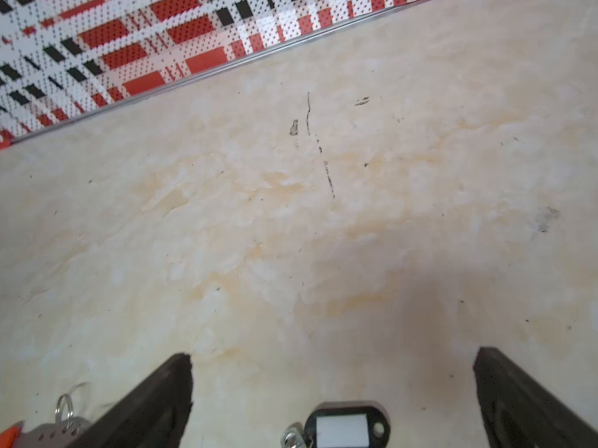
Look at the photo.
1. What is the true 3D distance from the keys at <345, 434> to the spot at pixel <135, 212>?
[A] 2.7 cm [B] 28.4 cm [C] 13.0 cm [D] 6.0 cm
[B] 28.4 cm
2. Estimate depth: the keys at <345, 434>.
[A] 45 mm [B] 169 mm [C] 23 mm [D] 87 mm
[B] 169 mm
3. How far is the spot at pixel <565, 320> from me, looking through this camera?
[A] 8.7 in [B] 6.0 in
[B] 6.0 in
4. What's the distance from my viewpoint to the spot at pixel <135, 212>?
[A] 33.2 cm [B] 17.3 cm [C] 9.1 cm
[A] 33.2 cm
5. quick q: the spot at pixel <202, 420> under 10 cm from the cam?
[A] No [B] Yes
[A] No
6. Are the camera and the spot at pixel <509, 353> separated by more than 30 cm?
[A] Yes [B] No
[B] No
